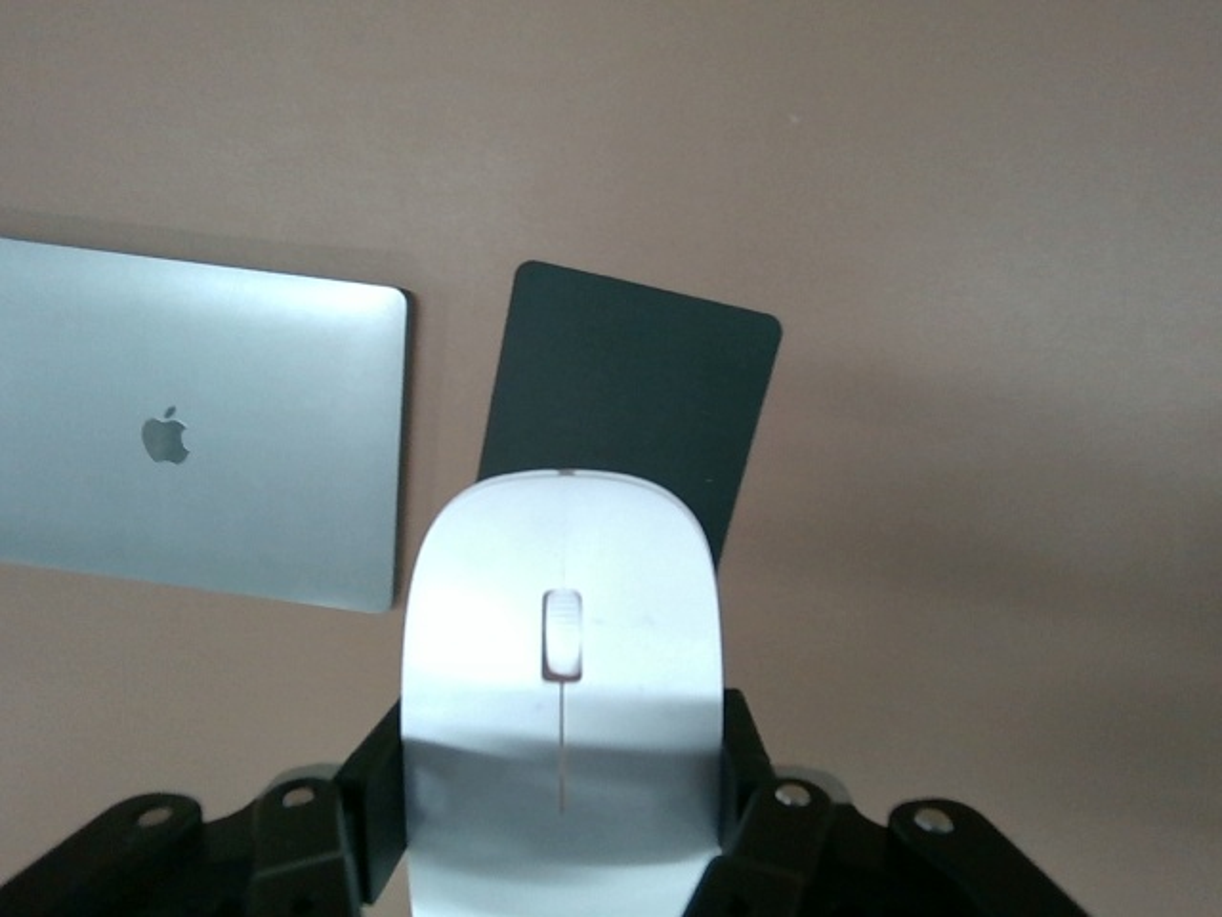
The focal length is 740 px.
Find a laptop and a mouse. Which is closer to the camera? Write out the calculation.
Laptop: at (191, 449), depth ~ 46.9 cm
Mouse: at (564, 660), depth ~ 12.8 cm
Compare the depths: 12.8 < 46.9
Answer: mouse
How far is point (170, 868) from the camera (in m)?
0.10
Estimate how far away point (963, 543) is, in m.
0.47
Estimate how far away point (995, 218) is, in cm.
42.8
